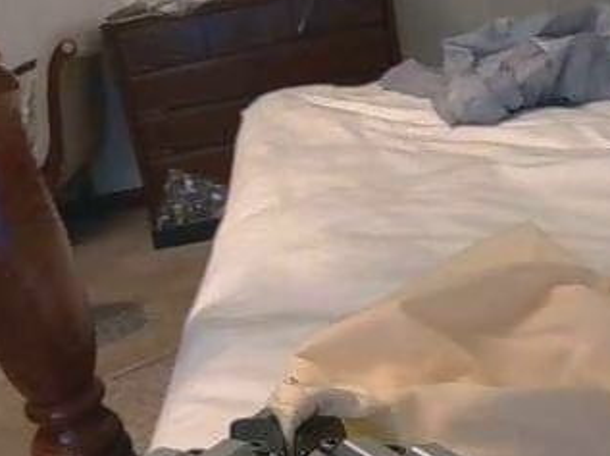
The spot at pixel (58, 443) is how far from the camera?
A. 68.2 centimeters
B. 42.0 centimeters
A.
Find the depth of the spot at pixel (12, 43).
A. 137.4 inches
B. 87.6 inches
A.
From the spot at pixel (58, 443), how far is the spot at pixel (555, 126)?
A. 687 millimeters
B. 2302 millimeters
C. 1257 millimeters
A.
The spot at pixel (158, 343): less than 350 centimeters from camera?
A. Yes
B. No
A.
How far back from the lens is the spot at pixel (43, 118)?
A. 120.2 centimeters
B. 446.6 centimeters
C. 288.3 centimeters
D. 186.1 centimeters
C.
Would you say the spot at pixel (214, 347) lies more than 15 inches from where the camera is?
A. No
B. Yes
B.
